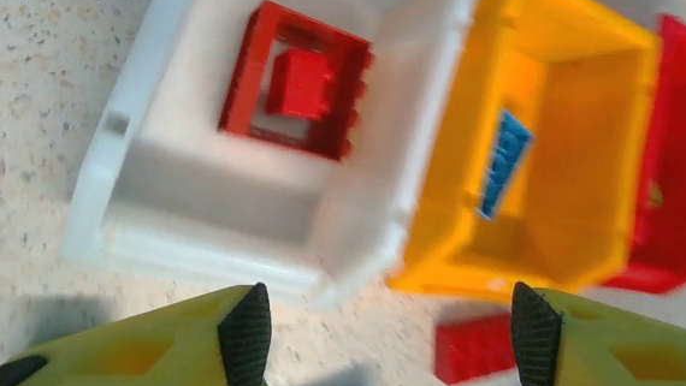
**In this view, is the red lego at (474, 349) located to the right of the fingertips?
A) Yes
B) No**
A)

**In relation to the red lego at (474, 349), is the small red block at (301, 78) right or left in the image?
A) right
B) left**
B)

**To get the red lego at (474, 349) onto the small red block at (301, 78), is the required image direction down or up?
A) down
B) up**
B)

